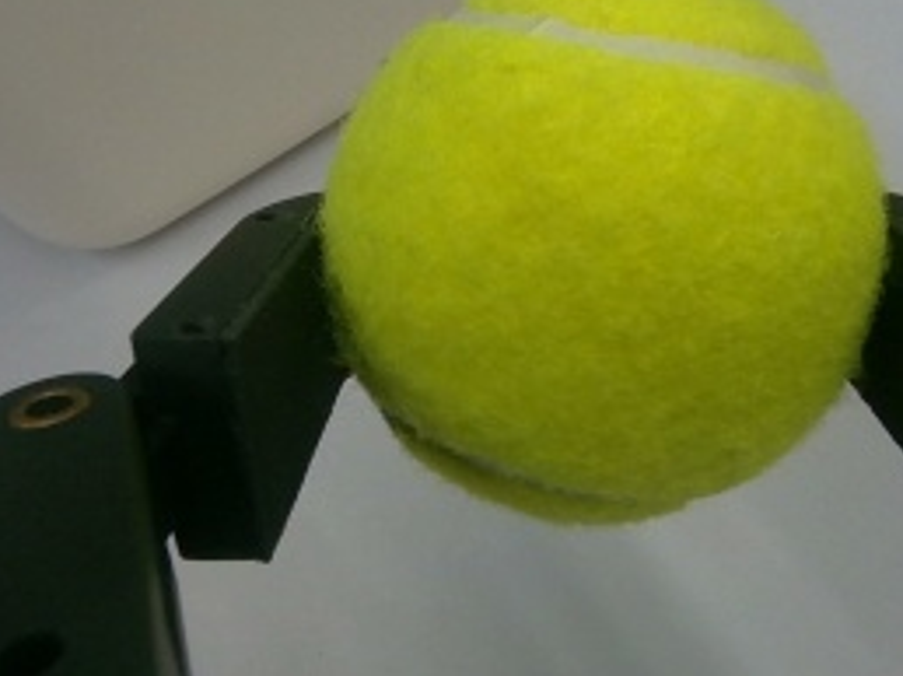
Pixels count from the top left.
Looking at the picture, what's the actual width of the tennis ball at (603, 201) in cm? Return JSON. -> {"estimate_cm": 6.1}
